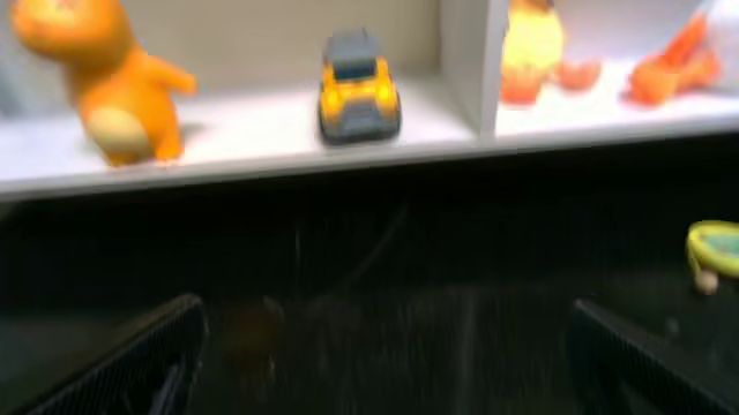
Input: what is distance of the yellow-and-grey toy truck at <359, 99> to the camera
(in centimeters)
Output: ~27.1cm
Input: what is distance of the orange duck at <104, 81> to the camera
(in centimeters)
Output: ~26.7cm
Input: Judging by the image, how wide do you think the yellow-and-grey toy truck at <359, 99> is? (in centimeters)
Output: ~5.5cm
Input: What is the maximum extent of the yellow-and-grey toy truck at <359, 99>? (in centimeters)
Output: ~8.8cm
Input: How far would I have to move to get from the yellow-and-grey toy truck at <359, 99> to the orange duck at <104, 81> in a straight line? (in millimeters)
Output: ~184mm
